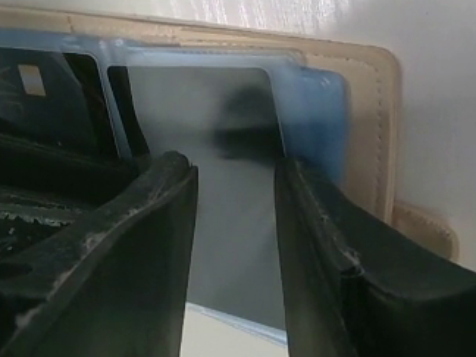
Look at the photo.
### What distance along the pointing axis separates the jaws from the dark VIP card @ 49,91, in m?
Looks like 0.041 m.

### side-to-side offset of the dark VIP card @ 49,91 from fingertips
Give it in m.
It's 0.063 m left.

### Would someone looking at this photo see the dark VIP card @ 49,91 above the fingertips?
Yes.

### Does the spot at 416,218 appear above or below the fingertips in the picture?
The spot at 416,218 appears below the fingertips in the picture.

